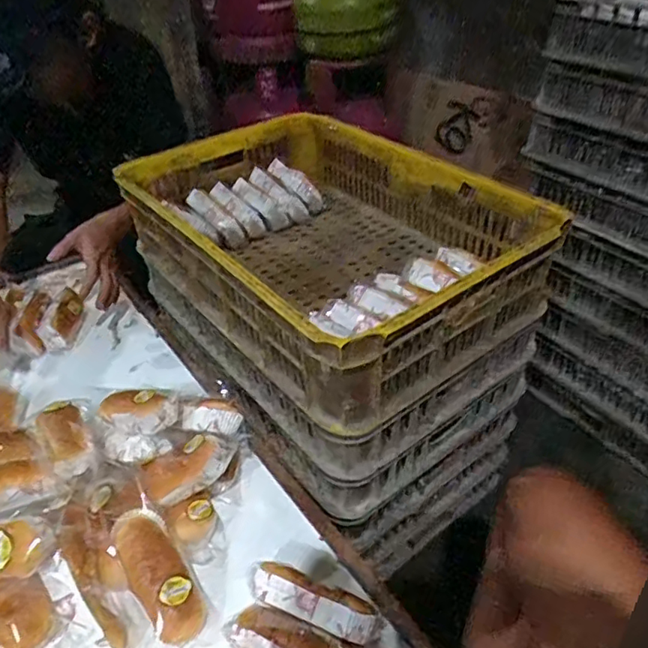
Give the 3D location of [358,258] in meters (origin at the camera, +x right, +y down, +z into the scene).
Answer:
(0.058, -0.111, 0.938)

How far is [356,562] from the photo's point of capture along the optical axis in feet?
2.167

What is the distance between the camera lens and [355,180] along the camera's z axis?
106.2 centimetres

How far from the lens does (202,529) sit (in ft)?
2.200

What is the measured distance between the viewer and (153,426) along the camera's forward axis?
0.688 metres

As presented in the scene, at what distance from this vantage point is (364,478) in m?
0.699

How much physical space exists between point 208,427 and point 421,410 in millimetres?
282

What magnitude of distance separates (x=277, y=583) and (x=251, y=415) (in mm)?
302

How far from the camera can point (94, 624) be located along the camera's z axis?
56.9cm

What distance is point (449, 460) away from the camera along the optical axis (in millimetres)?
866

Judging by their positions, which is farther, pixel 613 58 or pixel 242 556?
pixel 613 58

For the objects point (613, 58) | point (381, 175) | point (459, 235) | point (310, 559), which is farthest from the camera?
point (381, 175)

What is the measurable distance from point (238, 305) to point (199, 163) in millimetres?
443

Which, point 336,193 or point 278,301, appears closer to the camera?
point 278,301

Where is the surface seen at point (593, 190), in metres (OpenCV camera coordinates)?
(0.493, -0.244, 1.011)

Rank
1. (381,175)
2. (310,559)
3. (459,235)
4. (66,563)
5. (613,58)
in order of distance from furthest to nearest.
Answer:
(381,175)
(459,235)
(613,58)
(310,559)
(66,563)

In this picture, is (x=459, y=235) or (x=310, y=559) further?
(x=459, y=235)

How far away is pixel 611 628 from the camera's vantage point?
20.05 inches

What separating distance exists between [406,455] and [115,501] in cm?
38.5

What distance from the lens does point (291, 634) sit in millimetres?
563

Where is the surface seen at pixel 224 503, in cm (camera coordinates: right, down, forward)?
(-13.1, 23.7, 72.8)

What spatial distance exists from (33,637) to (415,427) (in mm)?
498

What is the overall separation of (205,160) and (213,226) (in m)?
0.203
